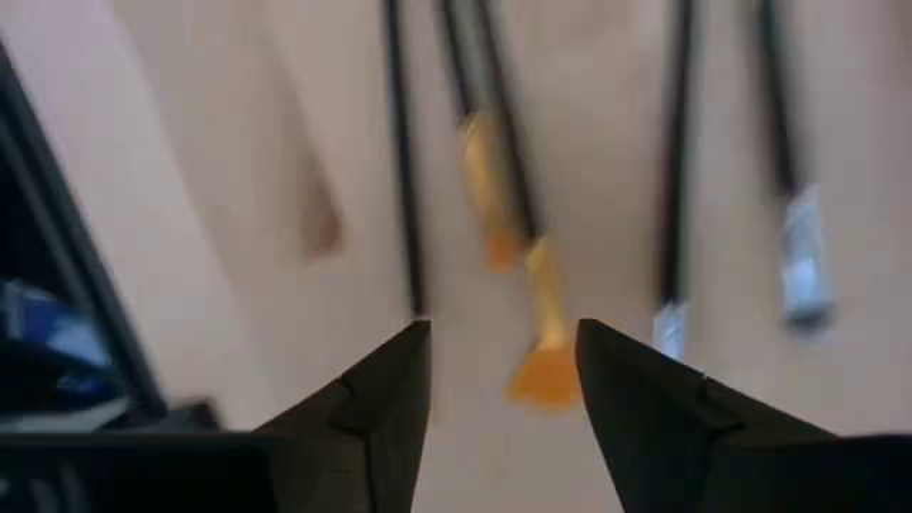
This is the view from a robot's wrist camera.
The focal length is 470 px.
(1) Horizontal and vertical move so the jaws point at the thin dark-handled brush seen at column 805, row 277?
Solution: 3.2 inches to the right, 0.4 inches up.
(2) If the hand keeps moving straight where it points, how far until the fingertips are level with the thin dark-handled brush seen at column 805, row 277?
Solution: 0.6 inches.
